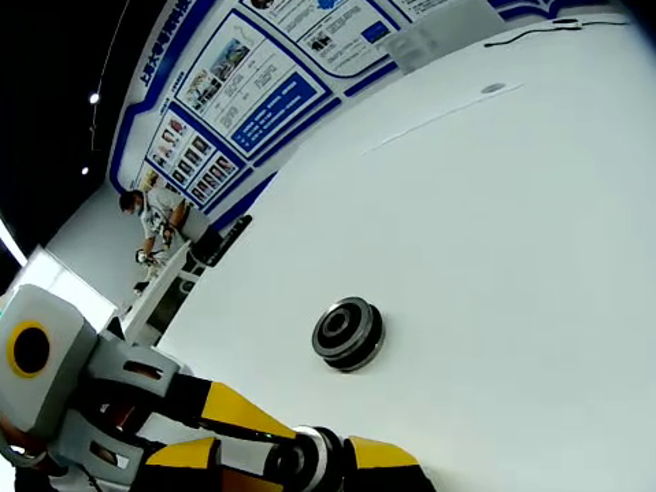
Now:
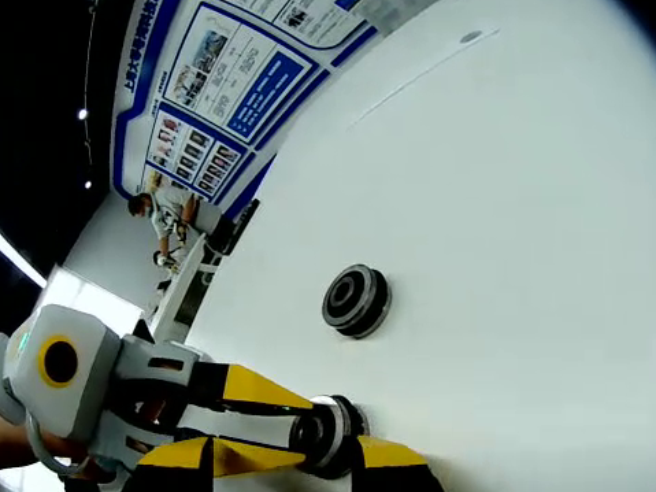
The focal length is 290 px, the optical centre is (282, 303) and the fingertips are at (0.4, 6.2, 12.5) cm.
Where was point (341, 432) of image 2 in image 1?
[324, 465]
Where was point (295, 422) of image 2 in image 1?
[272, 450]
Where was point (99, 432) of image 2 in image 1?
[62, 431]
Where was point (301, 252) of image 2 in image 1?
[293, 276]
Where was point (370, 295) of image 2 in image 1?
[365, 330]
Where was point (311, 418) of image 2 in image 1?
[291, 448]
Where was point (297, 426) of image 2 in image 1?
[275, 455]
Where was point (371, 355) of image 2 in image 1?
[362, 388]
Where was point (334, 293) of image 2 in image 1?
[327, 323]
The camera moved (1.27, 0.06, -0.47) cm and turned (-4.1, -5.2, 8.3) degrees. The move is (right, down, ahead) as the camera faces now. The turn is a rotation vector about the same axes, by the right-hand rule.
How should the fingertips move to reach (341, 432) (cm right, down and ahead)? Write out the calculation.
In image 1: (324, 465)
Lens distortion: too large to triangulate
Depth ≈ 12.0 cm
Right of the camera ≈ 2.7 cm
Down from the camera ≈ 5.8 cm
From the fingertips = (right, down, depth) - fingertips = (2.7, 5.8, 12.0) - (0.4, 6.2, 12.5) = (2.3, -0.4, -0.5) cm
Between the fingers? maybe
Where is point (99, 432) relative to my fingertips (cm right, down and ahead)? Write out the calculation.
In image 1: (62, 431)
Lens distortion: too large to triangulate
Depth ≈ 13.6 cm
Right of the camera ≈ -11.0 cm
Down from the camera ≈ 7.7 cm
From the fingertips = (right, down, depth) - fingertips = (-11.0, 7.7, 13.6) - (0.4, 6.2, 12.5) = (-11.4, 1.5, 1.1) cm
Between the fingers? no
